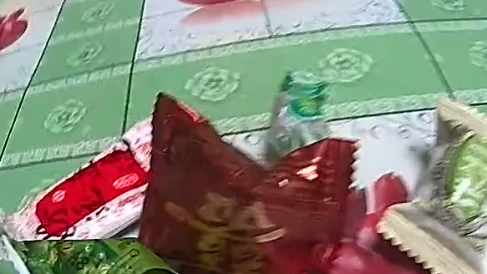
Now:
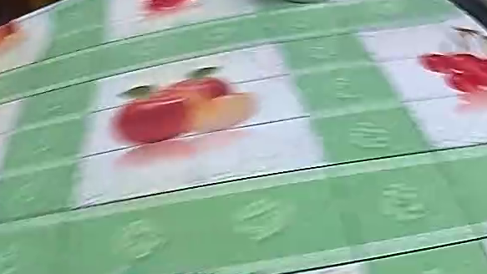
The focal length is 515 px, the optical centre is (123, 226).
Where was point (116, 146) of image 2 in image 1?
[180, 7]
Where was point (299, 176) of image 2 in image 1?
[379, 30]
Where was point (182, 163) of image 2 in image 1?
[253, 18]
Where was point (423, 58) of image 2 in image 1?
out of view
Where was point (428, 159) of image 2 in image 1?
out of view
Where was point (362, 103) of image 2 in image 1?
out of view
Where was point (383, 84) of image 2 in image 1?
out of view
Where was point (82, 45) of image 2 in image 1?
out of view
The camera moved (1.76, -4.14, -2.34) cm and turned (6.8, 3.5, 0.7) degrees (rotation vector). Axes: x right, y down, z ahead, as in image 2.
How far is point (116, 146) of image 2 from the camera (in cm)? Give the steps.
Match in image 1: (180, 7)
Lens distortion: too large to triangulate
Depth ≈ 29.9 cm
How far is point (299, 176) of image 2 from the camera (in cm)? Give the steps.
Match in image 1: (379, 30)
Lens distortion: too large to triangulate
Depth ≈ 23.8 cm
